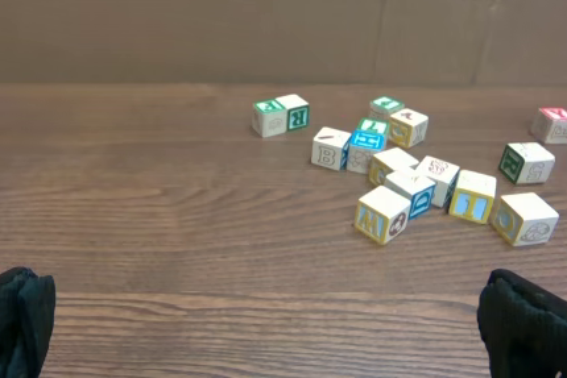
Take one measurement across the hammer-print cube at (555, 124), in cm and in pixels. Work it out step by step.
True span ≈ 3.8 cm
Edges: (555, 108), (555, 142)
Span in pixels = 142 - 108 = 34 px
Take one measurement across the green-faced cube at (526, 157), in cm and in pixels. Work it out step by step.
True span ≈ 3.9 cm
Edges: (526, 142), (526, 183)
Span in pixels = 183 - 142 = 41 px
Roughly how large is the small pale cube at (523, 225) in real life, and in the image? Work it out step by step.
True span ≈ 4.3 cm
Edges: (516, 245), (535, 194)
Span in pixels = √((535 - 516)² + (245 - 194)²) = 54 px
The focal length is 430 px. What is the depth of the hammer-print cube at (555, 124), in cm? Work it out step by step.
Depth = focal length · true span / span in pixels = 430 · 3.8 / 34 = 48.1 cm
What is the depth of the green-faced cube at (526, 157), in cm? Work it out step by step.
Depth = focal length · true span / span in pixels = 430 · 3.9 / 41 = 40.9 cm
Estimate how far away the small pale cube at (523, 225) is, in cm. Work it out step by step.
Depth = focal length · true span / span in pixels = 430 · 4.3 / 54 = 34.2 cm
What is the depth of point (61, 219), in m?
0.367
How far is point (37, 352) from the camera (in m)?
0.093
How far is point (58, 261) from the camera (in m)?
0.325
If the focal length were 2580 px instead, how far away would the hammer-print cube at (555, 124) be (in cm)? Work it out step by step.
Depth = focal length · true span / span in pixels = 2580 · 3.8 / 34 = 288.4 cm
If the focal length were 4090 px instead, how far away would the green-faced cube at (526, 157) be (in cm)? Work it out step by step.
Depth = focal length · true span / span in pixels = 4090 · 3.9 / 41 = 389.0 cm
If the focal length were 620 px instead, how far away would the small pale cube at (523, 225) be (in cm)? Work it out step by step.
Depth = focal length · true span / span in pixels = 620 · 4.3 / 54 = 49.4 cm
